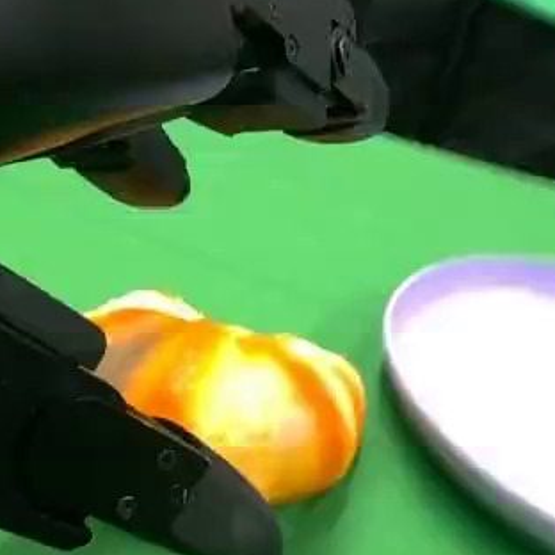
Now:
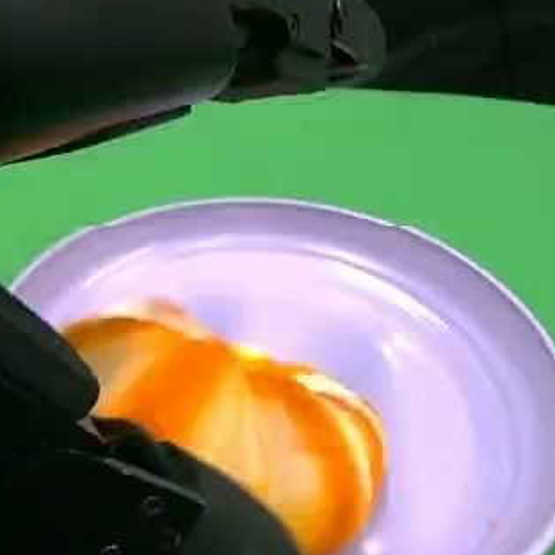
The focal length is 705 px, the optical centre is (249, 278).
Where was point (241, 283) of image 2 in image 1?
out of view
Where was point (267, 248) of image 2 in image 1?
out of view
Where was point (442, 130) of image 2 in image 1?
out of view
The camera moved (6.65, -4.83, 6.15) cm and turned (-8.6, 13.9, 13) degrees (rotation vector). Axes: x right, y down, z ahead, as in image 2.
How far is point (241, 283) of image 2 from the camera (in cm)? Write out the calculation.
Match in image 1: out of view, so can't triangulate
Depth ≈ 29.9 cm
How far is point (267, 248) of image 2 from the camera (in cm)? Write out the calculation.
Match in image 1: out of view, so can't triangulate
Depth ≈ 31.3 cm
